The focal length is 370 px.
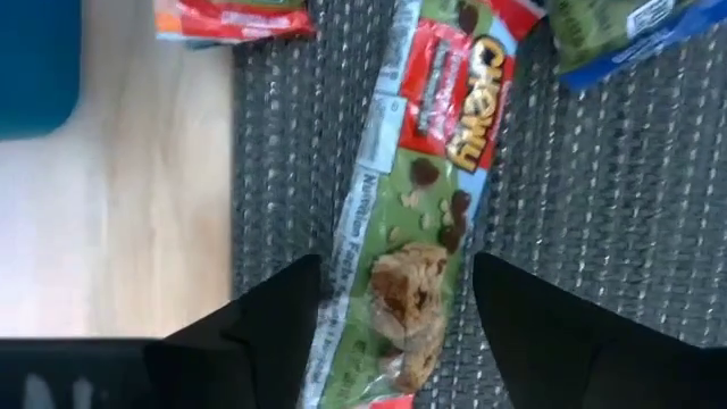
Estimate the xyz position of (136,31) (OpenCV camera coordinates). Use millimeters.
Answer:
(-72, -56, 114)

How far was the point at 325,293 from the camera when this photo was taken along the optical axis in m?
0.10

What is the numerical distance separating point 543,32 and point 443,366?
0.11 metres

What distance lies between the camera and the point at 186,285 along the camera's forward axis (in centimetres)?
12.5

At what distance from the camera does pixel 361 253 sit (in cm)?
10.0

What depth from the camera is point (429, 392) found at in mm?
126

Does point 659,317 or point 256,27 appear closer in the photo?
point 256,27

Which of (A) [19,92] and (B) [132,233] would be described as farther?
(B) [132,233]

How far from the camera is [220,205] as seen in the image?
0.395 ft

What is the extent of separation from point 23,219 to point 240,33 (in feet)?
0.33

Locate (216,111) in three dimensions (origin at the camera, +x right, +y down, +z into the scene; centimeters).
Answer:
(-4.8, -3.1, 11.7)

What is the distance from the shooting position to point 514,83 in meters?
0.11

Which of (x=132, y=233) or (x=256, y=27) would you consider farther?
(x=132, y=233)

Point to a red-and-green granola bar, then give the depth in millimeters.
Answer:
(423, 216), 98 millimeters

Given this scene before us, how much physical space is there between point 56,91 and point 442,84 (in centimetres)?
11.1

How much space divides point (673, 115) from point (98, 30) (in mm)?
181

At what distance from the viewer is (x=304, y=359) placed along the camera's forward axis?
3.51 inches

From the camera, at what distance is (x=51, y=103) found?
10.7 cm
